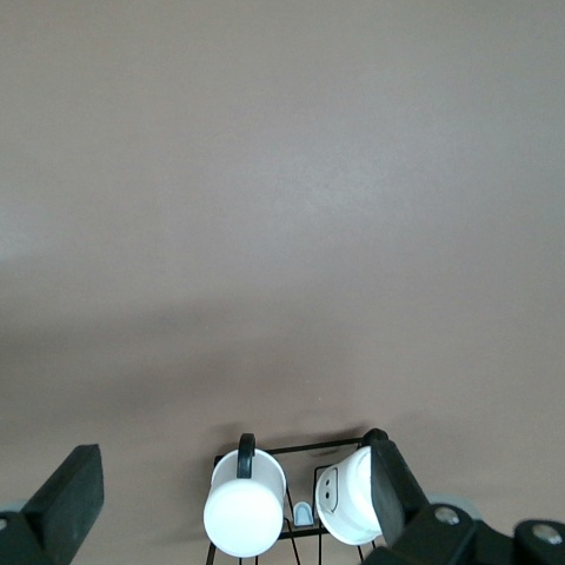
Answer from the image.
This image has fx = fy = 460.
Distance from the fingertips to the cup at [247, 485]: fifteen inches.
